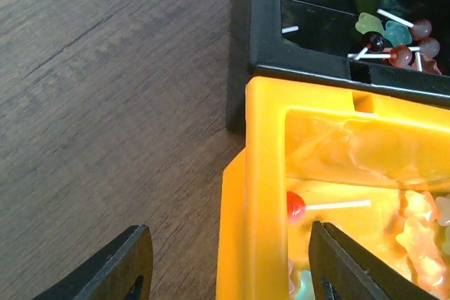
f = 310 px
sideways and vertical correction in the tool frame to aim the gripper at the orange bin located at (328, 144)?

right: 3.5 cm, then up: 2.1 cm

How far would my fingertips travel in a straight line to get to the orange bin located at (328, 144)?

4.9 cm

